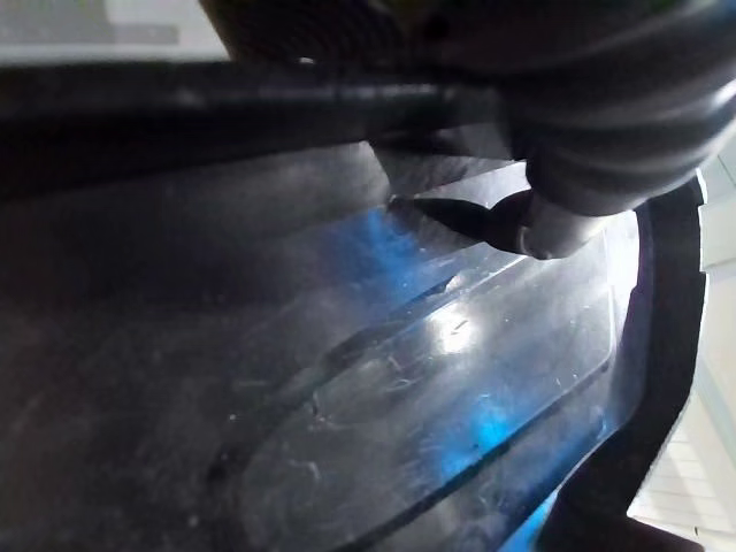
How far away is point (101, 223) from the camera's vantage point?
0.084 metres

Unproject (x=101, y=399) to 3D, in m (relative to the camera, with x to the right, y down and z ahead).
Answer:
(-0.051, 0.019, 0.067)

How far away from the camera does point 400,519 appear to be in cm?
10.2

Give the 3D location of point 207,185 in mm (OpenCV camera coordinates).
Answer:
(-33, -22, 70)

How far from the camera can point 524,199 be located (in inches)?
3.20

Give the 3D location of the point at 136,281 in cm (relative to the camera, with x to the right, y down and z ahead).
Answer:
(-4.5, -0.3, 6.7)

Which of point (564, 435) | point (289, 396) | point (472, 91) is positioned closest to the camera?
point (472, 91)

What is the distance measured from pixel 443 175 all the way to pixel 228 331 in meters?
0.062

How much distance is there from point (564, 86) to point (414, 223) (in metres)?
0.048

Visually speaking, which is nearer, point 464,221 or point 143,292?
point 143,292

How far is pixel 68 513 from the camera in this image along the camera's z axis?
0.066m

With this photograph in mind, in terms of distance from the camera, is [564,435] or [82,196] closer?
[82,196]

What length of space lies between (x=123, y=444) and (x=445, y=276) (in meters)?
0.081

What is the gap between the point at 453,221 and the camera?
9.7 cm

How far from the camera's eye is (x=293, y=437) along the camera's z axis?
0.087 meters

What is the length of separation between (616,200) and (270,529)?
0.102 metres

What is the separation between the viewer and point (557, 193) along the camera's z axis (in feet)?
0.212

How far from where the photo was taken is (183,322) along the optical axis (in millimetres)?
72

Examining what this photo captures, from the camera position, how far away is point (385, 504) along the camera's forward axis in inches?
3.96

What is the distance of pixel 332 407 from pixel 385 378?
0.052ft

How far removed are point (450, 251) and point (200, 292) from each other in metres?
0.062

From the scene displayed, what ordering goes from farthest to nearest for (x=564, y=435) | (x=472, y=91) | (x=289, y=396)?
1. (x=564, y=435)
2. (x=289, y=396)
3. (x=472, y=91)
